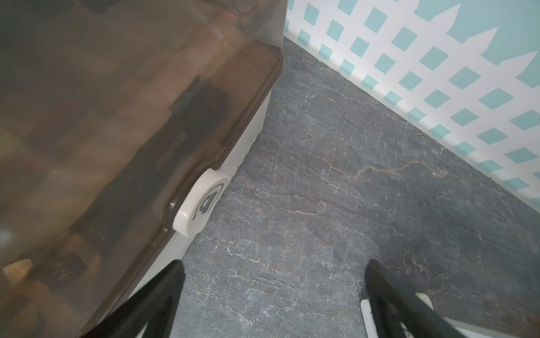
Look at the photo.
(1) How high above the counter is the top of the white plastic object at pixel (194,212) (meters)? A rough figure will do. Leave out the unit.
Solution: 0.16
